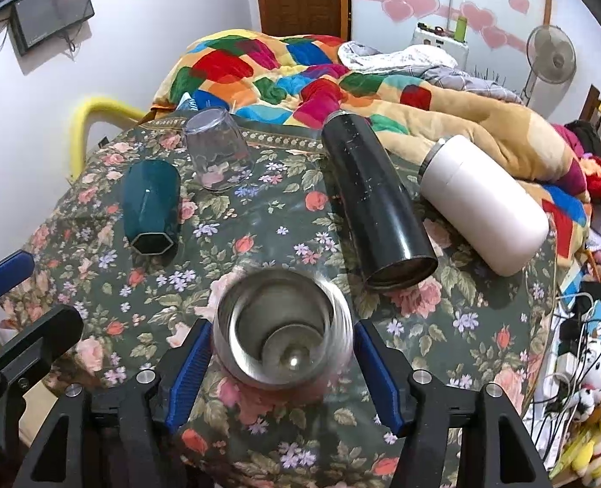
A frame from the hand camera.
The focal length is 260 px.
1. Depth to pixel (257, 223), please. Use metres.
0.263 m
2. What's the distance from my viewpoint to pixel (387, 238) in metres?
0.183 m
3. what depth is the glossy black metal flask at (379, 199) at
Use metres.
0.202 m
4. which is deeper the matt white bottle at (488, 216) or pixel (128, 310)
Pixel (128, 310)
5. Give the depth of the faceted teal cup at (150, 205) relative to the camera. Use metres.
0.223 m
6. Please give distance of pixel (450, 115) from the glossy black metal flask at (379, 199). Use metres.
0.523 m
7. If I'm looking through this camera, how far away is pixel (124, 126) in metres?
1.117 m
